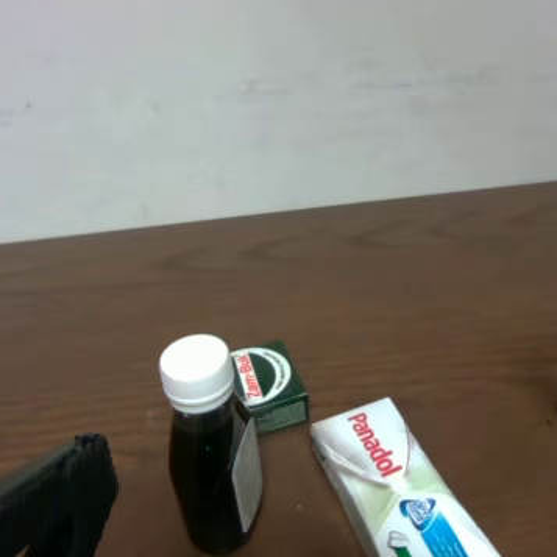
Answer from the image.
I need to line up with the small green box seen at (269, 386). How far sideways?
left by 4.5 cm
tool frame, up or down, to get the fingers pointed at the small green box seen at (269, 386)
down
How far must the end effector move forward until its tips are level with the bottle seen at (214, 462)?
9.1 cm
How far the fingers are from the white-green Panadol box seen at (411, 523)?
16.0 cm
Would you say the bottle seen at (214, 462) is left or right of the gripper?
left
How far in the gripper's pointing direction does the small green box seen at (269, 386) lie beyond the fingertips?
18.6 cm
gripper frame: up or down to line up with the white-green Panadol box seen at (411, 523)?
down
